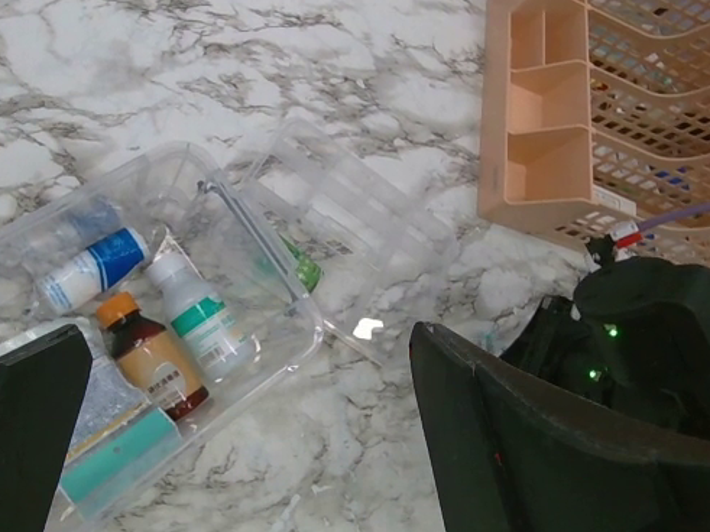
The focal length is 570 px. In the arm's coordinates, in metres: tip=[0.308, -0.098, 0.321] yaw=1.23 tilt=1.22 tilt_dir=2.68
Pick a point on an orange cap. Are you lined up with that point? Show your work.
Orange cap: at (117, 307)
Going straight down, the gripper lands at: (137, 409)
Gap right in the picture ≈ -0.018 m
Gap up in the picture ≈ 0.072 m
Picture right, in the arm's axes = (cos(yaw), sin(yaw)) = (cos(1.23), sin(1.23)) = (0.334, 0.942)
Picture up, in the arm's axes = (-sin(yaw), cos(yaw)) = (-0.942, 0.334)
Move = gap right · picture right + gap up · picture up = -0.018 · (0.334, 0.942) + 0.072 · (-0.942, 0.334) = (-0.074, 0.007) m
Goal = tip + move = (0.308, -0.098) + (-0.074, 0.007) = (0.234, -0.091) m
Length of the move = √((-0.074)² + 0.007²) = 0.074 m
Lined up (within 0.02 m)? 0.074 ≥ 0.02, so no
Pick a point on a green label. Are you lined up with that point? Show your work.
Green label: at (207, 308)
Going straight down, the gripper lands at: (137, 409)
Gap right in the picture ≈ 0.045 m
Gap up in the picture ≈ 0.074 m
Picture right, in the arm's axes = (cos(yaw), sin(yaw)) = (cos(1.23), sin(1.23)) = (0.334, 0.942)
Picture up, in the arm's axes = (-sin(yaw), cos(yaw)) = (-0.942, 0.334)
Move = gap right · picture right + gap up · picture up = 0.045 · (0.334, 0.942) + 0.074 · (-0.942, 0.334) = (-0.055, 0.067) m
Goal = tip + move = (0.308, -0.098) + (-0.055, 0.067) = (0.253, -0.031) m
Length of the move = √((-0.055)² + 0.067²) = 0.087 m
Lined up (within 0.02 m)? 0.087 ≥ 0.02, so no
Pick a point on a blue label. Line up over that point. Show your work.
Blue label: at (117, 253)
Going straight down, the gripper lands at: (137, 409)
Gap right in the picture ≈ -0.022 m
Gap up in the picture ≈ 0.112 m
Picture right, in the arm's axes = (cos(yaw), sin(yaw)) = (cos(1.23), sin(1.23)) = (0.334, 0.942)
Picture up, in the arm's axes = (-sin(yaw), cos(yaw)) = (-0.942, 0.334)
Move = gap right · picture right + gap up · picture up = -0.022 · (0.334, 0.942) + 0.112 · (-0.942, 0.334) = (-0.113, 0.017) m
Goal = tip + move = (0.308, -0.098) + (-0.113, 0.017) = (0.195, -0.081) m
Length of the move = √((-0.113)² + 0.017²) = 0.114 m
Already lined up (within 0.02 m)? 0.114 ≥ 0.02, so no
